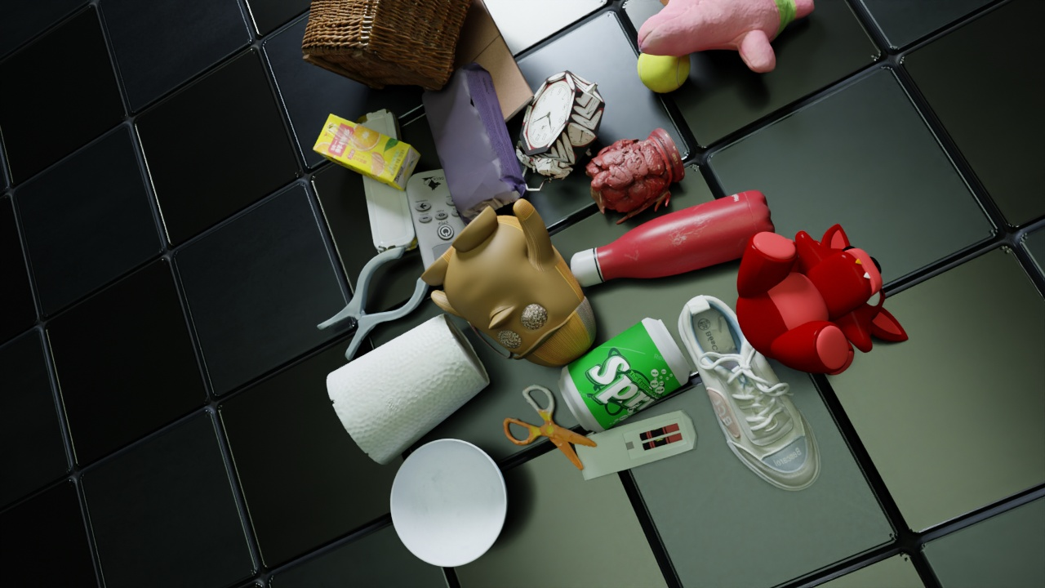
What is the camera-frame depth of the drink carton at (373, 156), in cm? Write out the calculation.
Opposite edges: (321, 130), (413, 171)
Physical span across the line of sight ≈ 13.7 cm
Apparent span = sqrt((413 - 321)^2 + (171 - 130)^2) = 101 px
Focal length ≈ 750 px
Distance = focal length * physical span / apparent span = 750 * 13.7 / 101 = 101.7 cm
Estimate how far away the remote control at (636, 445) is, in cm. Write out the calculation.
Opposite edges: (580, 460), (694, 427)
Physical span across the line of sight ≈ 14.0 cm
Apparent span = sqrt((694 - 580)^2 + (460 - 427)^2) = 119 px
Distance = focal length * physical span / apparent span = 750 * 14.0 / 119 = 88.2 cm
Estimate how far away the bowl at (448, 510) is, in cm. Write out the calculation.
Opposite edges: (448, 438), (448, 567)
Physical span across the line of sight ≈ 15.6 cm
Apparent span = 567 - 438 = 129 px
Distance = focal length * physical span / apparent span = 750 * 15.6 / 129 = 90.7 cm
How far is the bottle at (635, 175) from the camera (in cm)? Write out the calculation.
Opposite edges: (590, 193), (681, 158)
Physical span across the line of sight ≈ 11.9 cm
Apparent span = sqrt((681 - 590)^2 + (193 - 158)^2) = 97 px
Distance = focal length * physical span / apparent span = 750 * 11.9 / 97 = 92.0 cm
